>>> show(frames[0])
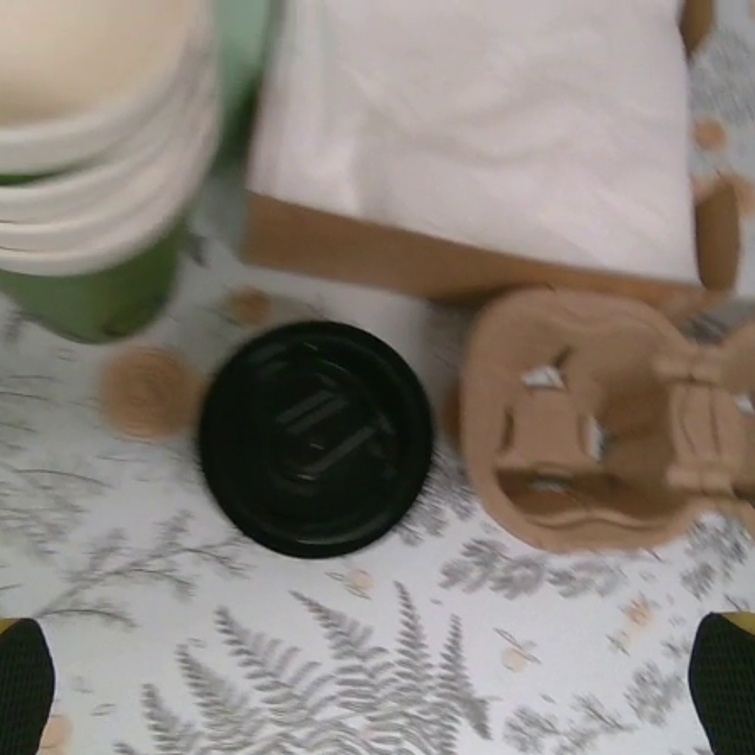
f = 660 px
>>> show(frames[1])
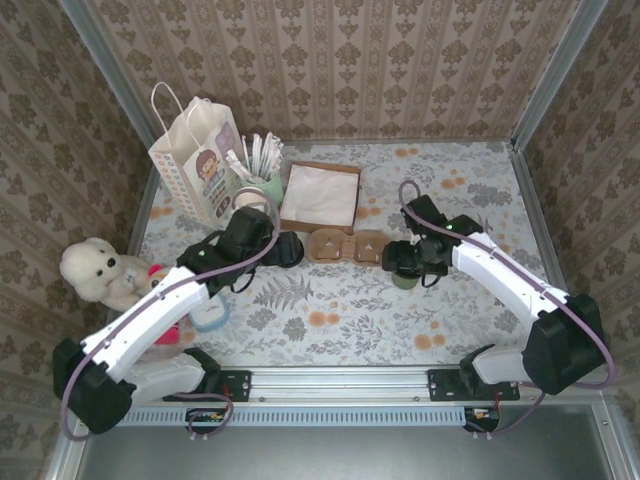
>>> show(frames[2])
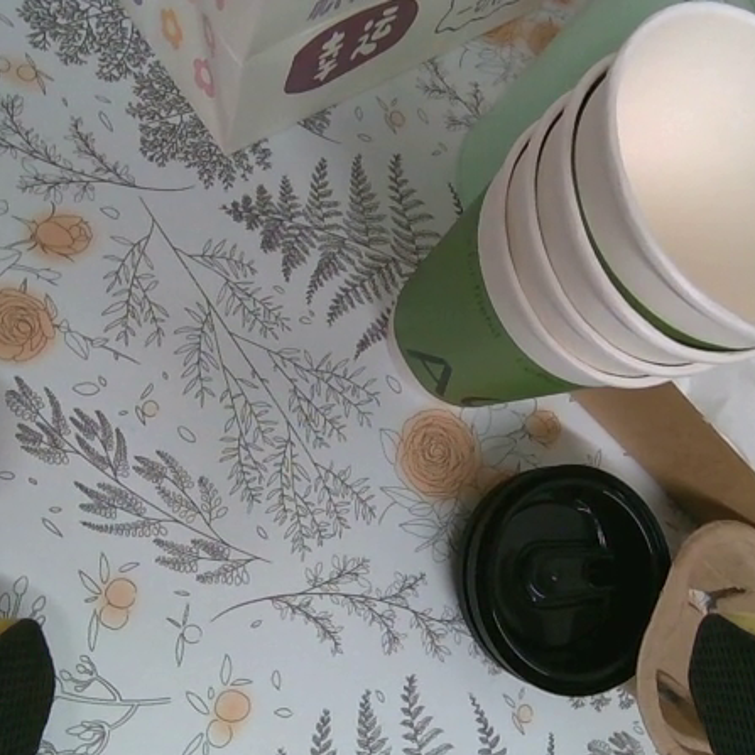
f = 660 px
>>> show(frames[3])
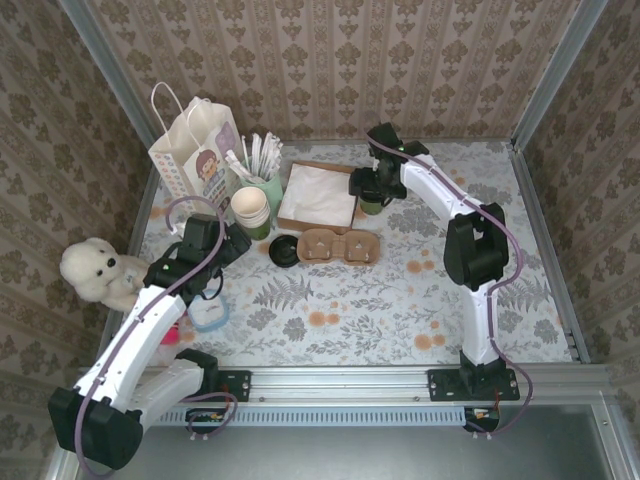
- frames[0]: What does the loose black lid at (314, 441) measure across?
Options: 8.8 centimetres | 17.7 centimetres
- 8.8 centimetres
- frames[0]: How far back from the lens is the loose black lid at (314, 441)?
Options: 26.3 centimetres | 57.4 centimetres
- 26.3 centimetres
